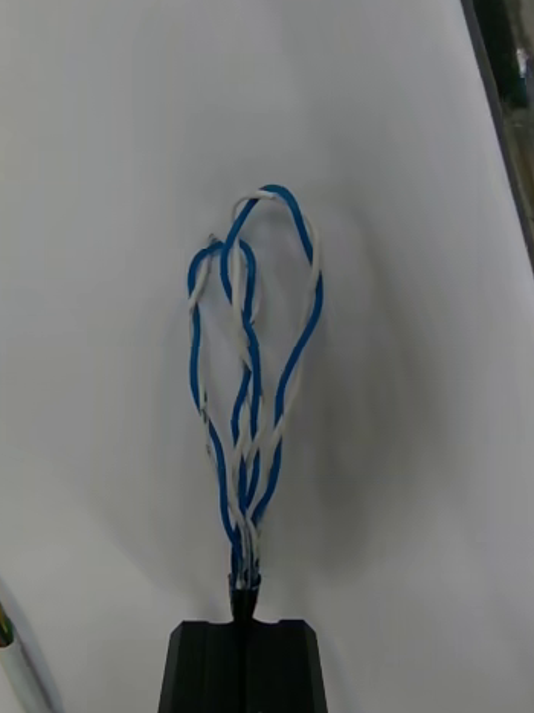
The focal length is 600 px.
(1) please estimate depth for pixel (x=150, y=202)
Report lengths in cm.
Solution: 8.8
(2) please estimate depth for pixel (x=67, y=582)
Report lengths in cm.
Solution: 11.7
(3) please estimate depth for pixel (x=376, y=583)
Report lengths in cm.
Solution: 11.1
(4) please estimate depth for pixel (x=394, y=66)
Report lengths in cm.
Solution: 7.9
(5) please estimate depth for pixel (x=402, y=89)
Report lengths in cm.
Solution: 8.0
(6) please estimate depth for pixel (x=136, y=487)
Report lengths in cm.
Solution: 10.7
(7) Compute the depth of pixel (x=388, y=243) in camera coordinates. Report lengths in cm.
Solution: 8.7
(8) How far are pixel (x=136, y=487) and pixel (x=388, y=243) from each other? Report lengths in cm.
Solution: 6.0
